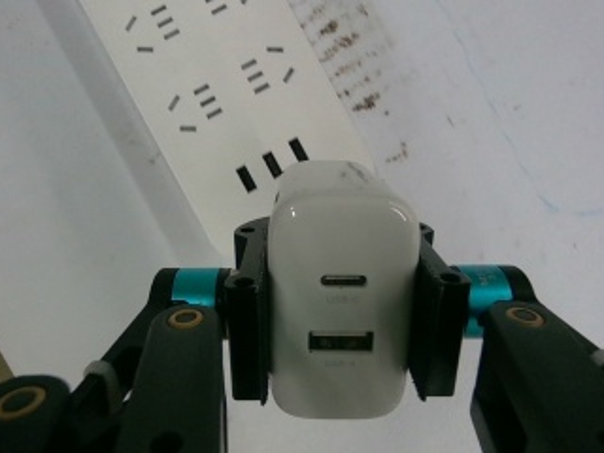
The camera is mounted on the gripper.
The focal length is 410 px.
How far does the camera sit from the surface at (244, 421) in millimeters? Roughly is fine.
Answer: 223
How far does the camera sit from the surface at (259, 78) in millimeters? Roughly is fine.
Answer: 192
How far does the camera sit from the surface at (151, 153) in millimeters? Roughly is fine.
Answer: 216
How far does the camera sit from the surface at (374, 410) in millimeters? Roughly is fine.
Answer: 93
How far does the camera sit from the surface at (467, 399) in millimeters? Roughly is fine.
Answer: 233
